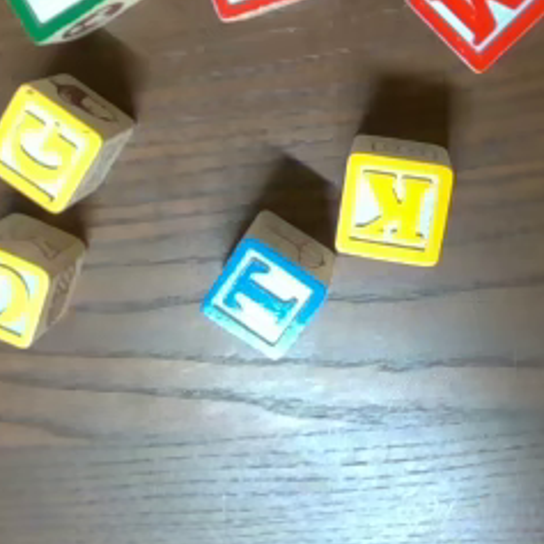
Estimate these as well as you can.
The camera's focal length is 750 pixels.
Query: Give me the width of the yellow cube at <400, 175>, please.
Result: ~3.0 cm
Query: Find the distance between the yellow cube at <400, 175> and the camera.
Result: ~21.1 cm
